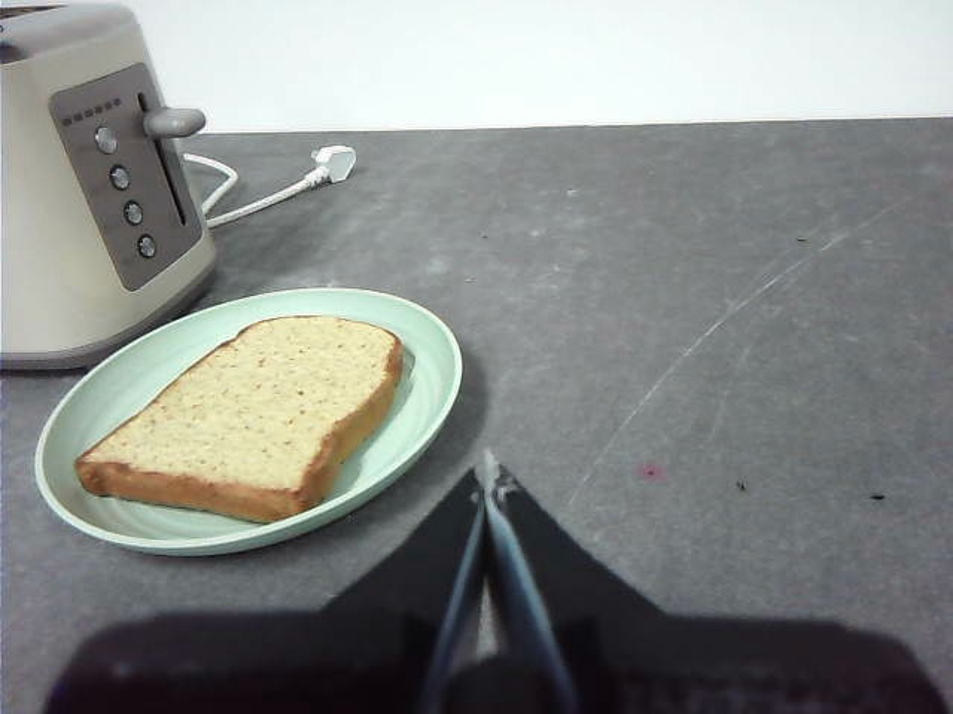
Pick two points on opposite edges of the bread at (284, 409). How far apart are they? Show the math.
Actual span ≈ 14.0 cm
Opposite edges: (167, 504), (384, 330)
Span in pixels = sqrt((384 - 167)^2 + (504 - 330)^2) = 278 px
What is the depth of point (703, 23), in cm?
64.6
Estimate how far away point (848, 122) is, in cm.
65.7
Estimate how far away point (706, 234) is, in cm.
48.1
